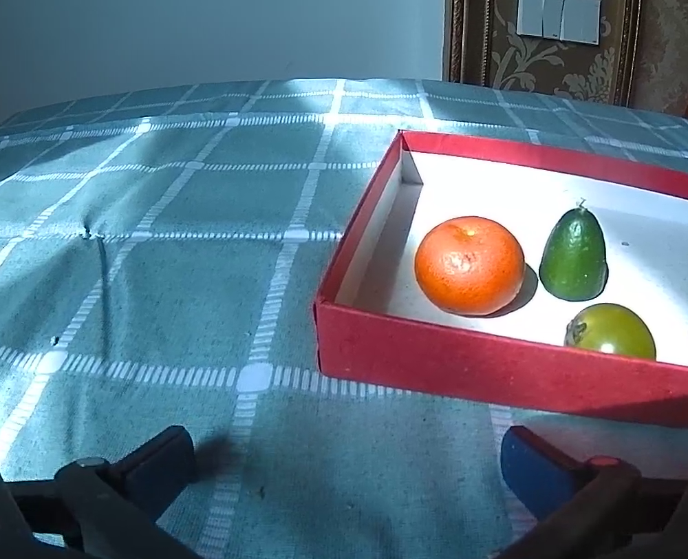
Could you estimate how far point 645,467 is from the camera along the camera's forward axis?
0.143 meters

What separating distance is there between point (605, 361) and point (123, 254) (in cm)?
23.4

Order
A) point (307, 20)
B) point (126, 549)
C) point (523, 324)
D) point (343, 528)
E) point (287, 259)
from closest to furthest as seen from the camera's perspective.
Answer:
point (126, 549) → point (343, 528) → point (523, 324) → point (287, 259) → point (307, 20)

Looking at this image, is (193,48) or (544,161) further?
(193,48)

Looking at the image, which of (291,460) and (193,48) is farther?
(193,48)

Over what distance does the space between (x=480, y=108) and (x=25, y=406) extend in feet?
1.566

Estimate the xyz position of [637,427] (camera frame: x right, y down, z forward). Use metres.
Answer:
(0.106, 0.052, 0.157)

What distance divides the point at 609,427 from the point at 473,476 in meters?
0.056

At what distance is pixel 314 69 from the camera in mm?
792

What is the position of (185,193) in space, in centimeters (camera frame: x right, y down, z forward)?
(-10.3, -5.7, 32.1)

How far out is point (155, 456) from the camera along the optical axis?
4.51 inches

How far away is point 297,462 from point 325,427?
0.67 inches

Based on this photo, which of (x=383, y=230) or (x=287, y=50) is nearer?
(x=383, y=230)

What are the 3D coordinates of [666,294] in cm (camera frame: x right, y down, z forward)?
(16.4, 0.6, 22.4)

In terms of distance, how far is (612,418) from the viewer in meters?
0.160

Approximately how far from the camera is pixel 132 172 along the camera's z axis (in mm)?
359

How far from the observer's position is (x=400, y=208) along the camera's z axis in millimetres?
292

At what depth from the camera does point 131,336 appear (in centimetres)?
20.4

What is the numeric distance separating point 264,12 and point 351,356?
0.723 m

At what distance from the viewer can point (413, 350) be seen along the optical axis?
0.541ft

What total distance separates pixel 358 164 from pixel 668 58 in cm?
95.7

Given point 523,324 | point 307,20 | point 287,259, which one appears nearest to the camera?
point 523,324

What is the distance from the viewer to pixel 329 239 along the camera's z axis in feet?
0.886
